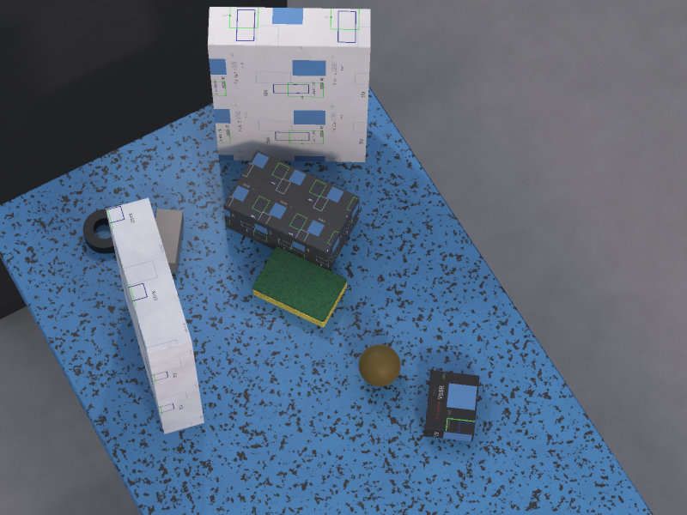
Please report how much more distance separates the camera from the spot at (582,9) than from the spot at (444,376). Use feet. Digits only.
3.8
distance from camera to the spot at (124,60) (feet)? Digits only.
9.5
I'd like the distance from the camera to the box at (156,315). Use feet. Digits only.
7.6
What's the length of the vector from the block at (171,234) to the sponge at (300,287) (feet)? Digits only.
0.6
